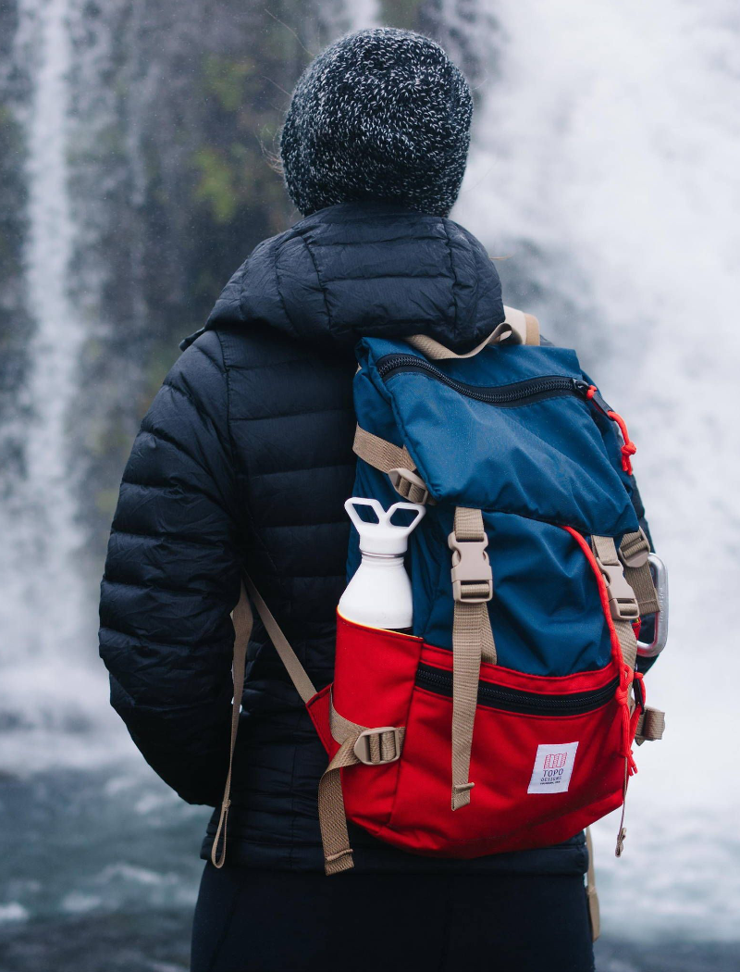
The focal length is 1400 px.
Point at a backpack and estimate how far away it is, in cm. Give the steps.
Position in the image: (484, 607)
Edge pixels: (456, 856), (519, 312)
Span in pixels = √((519 − 456)² + (856 − 312)²) = 548 px
Real span ≈ 48.2 cm
Depth = focal length × real span ÷ span in pixels = 1400 × 48.2 ÷ 548 = 123.1 cm
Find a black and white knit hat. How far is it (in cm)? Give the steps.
Position in the image: (377, 124)
Edge pixels: (283, 168), (467, 83)
Span in pixels = √((467 − 283)² + (168 − 83)²) = 203 px
Real span ≈ 19.5 cm
Depth = focal length × real span ÷ span in pixels = 1400 × 19.5 ÷ 203 = 134.5 cm
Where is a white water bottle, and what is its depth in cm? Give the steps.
Position in the image: (381, 568)
Edge pixels: (377, 627), (378, 503)
Span in pixels = √((378 − 377)² + (627 − 503)²) = 124 px
Real span ≈ 10.8 cm
Depth = focal length × real span ÷ span in pixels = 1400 × 10.8 ÷ 124 = 121.9 cm
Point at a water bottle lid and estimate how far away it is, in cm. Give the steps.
Position in the image: (384, 526)
Edge pixels: (350, 518), (409, 532)
Span in pixels = √((409 − 350)² + (532 − 518)²) = 61 px
Real span ≈ 5.3 cm
Depth = focal length × real span ÷ span in pixels = 1400 × 5.3 ÷ 61 = 121.6 cm
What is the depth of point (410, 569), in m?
1.250
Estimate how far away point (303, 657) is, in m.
1.334
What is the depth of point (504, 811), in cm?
123.5
